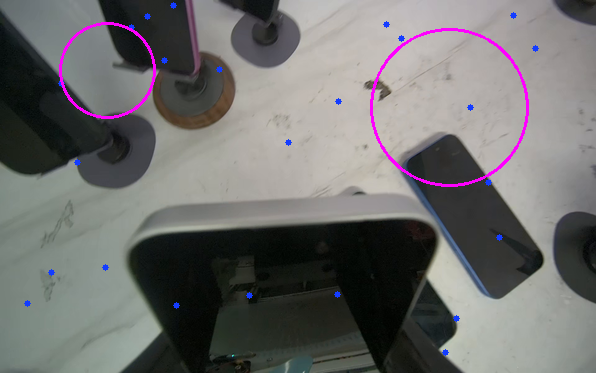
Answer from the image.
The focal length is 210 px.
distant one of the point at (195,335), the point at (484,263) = point at (484,263)
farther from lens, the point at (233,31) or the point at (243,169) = point at (233,31)
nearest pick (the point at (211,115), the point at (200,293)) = point at (200,293)
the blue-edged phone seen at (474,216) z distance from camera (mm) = 210
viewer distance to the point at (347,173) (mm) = 228
